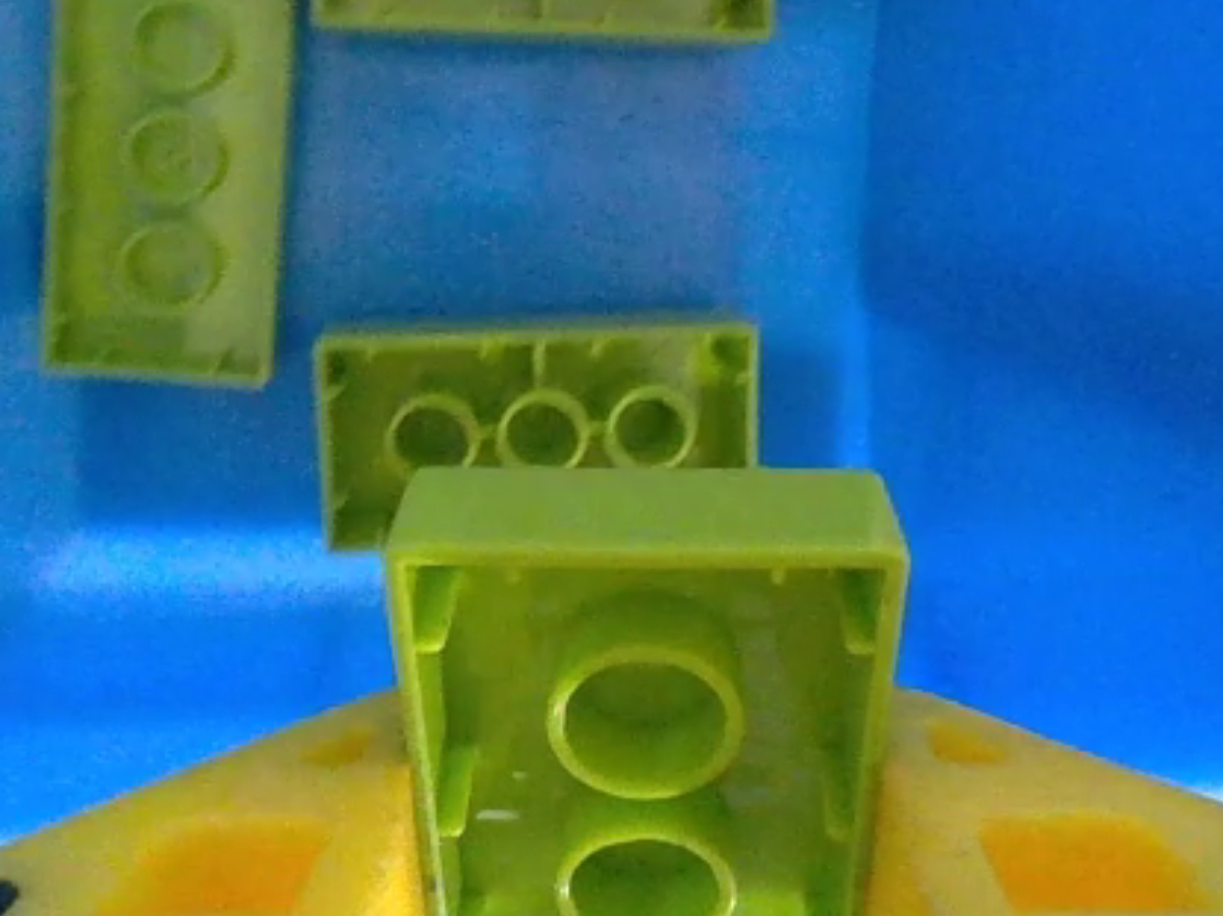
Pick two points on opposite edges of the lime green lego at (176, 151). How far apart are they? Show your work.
Physical size ≈ 3.2 cm
Opposite edges: (51, 144), (283, 157)
Apparent size = sqrt((283 - 51)^2 + (157 - 144)^2) = 232 px
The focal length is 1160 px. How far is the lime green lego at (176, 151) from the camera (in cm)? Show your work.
Depth = focal length * physical size / apparent size = 1160 * 3.2 / 232 = 16.0 cm
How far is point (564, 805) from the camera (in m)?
0.082
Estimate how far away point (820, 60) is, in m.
0.191
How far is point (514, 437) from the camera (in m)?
0.172
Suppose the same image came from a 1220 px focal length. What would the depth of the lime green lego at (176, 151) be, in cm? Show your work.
Depth = focal length * physical size / apparent size = 1220 * 3.2 / 232 = 16.8 cm
